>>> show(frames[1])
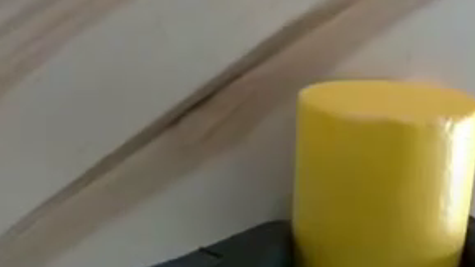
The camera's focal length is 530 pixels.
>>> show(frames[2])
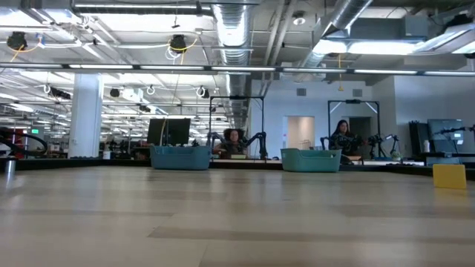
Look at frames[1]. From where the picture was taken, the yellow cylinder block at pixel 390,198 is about 74mm away.
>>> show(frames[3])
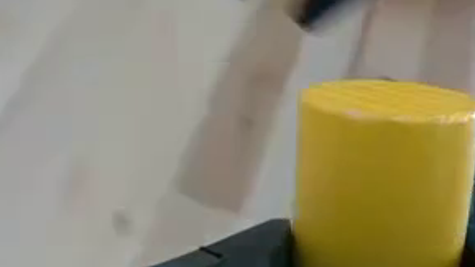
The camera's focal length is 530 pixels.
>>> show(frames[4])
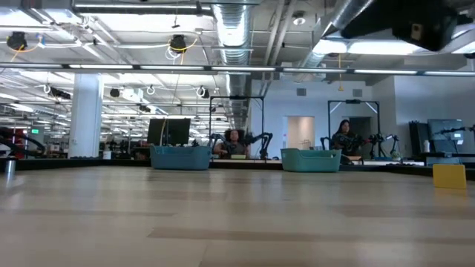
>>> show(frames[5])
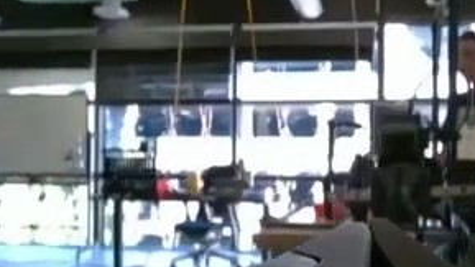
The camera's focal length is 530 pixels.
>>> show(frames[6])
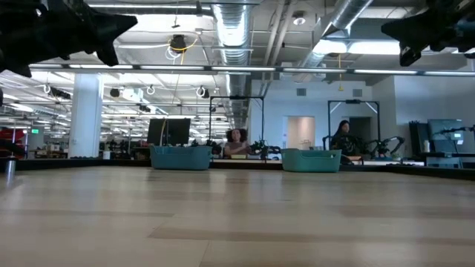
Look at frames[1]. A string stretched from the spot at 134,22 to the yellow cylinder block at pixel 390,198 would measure 53mm.
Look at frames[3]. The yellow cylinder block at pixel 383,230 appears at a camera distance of 78mm.
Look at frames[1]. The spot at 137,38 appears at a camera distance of 96mm.
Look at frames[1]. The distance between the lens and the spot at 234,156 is 100mm.
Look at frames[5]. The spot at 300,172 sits 4759mm from the camera.
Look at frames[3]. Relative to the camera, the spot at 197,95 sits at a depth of 325mm.
